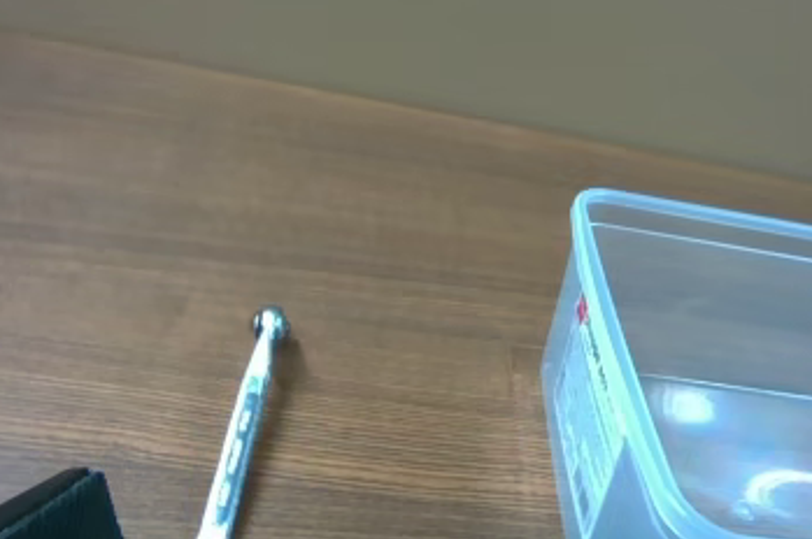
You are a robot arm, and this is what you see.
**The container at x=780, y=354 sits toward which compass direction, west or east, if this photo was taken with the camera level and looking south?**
West.

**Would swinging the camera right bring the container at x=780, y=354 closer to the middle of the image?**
Yes.

